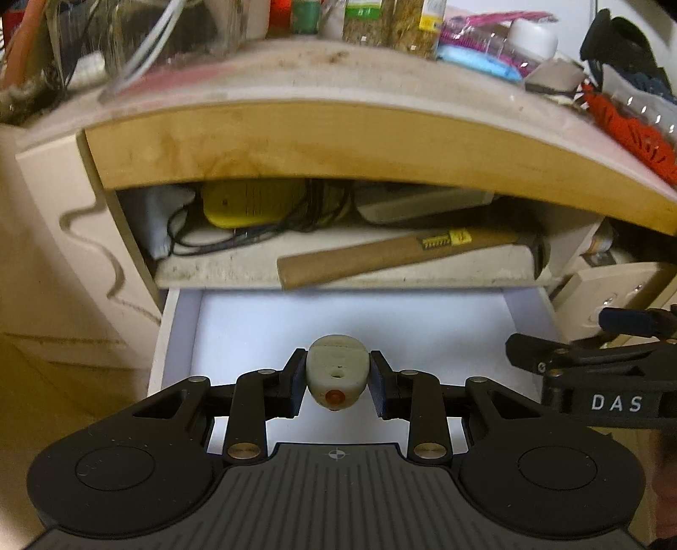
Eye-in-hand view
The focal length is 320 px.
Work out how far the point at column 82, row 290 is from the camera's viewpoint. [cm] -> Approximately 23.3 cm.
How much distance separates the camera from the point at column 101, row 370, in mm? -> It's about 376 mm away.
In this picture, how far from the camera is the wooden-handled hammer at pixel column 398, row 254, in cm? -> Looks like 28.3 cm.
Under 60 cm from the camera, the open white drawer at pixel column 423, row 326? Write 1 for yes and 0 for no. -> 1
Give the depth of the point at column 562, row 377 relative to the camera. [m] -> 0.083 m from the camera.
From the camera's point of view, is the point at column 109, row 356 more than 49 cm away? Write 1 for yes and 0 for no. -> 0
